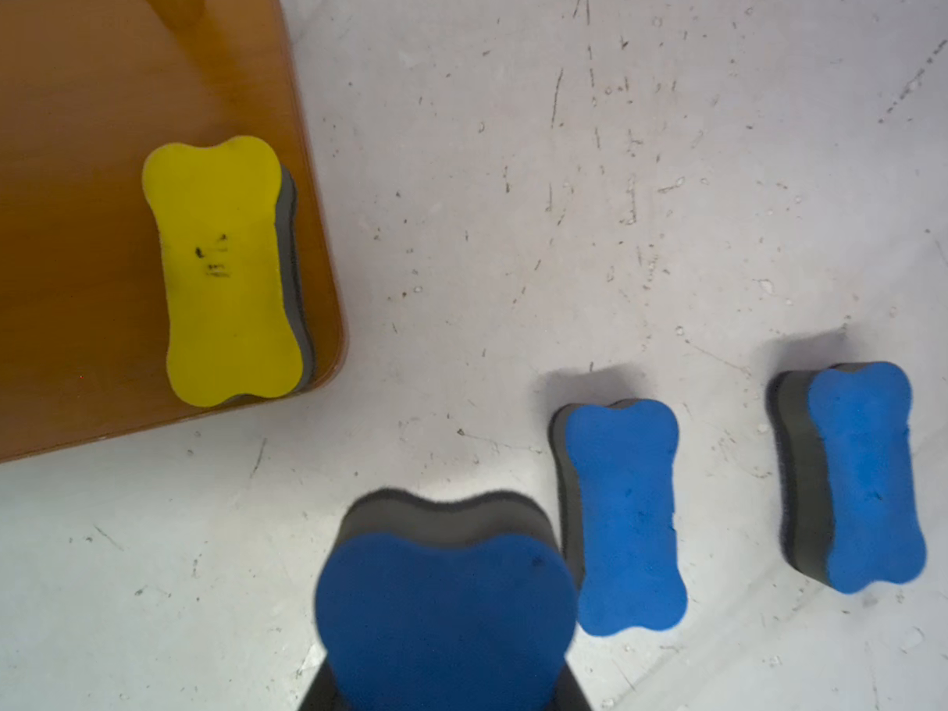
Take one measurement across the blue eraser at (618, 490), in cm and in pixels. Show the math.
Physical span ≈ 6.7 cm
Opposite edges: (611, 405), (630, 626)
Span in pixels = sqrt((630 - 611)^2 + (626 - 405)^2) = 222 px
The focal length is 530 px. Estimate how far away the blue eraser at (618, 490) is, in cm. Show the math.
Depth = focal length * physical span / span in pixels = 530 * 6.7 / 222 = 16.0 cm
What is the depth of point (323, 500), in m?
0.18
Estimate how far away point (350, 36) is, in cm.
18.1
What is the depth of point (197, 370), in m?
0.15
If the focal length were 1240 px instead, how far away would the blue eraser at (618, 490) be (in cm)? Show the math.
Depth = focal length * physical span / span in pixels = 1240 * 6.7 / 222 = 37.4 cm
